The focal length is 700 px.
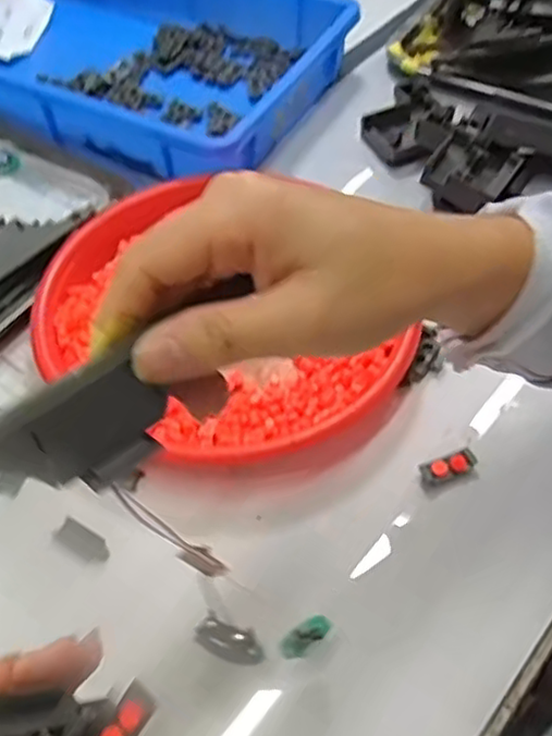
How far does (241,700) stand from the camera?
341 millimetres

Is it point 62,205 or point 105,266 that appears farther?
point 62,205

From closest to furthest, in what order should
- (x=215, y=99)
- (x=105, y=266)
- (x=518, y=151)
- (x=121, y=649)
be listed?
1. (x=121, y=649)
2. (x=105, y=266)
3. (x=518, y=151)
4. (x=215, y=99)

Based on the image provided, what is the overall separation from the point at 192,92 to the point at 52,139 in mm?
141

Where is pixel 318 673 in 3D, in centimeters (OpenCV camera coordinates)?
(2.2, 15.7, 34.7)

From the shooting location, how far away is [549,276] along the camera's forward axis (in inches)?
10.24

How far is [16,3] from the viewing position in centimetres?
74.0

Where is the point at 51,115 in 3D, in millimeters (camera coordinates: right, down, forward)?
(-192, -213, 610)

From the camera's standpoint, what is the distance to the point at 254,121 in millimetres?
552

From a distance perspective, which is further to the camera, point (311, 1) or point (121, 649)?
point (311, 1)

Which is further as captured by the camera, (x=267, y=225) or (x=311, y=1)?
(x=311, y=1)

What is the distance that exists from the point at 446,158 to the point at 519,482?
0.278m

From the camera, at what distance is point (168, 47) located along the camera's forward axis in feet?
2.345

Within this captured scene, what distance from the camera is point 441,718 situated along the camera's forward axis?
0.339m

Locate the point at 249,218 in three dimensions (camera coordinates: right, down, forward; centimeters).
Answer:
(-0.8, -4.3, 20.6)

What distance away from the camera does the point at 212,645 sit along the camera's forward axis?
0.339m

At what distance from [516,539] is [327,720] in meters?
0.150

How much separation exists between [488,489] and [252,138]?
32.1 centimetres

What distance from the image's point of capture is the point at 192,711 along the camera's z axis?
1.114ft

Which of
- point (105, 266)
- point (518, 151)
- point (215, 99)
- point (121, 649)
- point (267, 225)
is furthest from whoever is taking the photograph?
point (215, 99)

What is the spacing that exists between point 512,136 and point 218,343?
0.454 metres

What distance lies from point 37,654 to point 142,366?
0.365 feet

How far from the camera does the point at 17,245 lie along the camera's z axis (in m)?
0.504
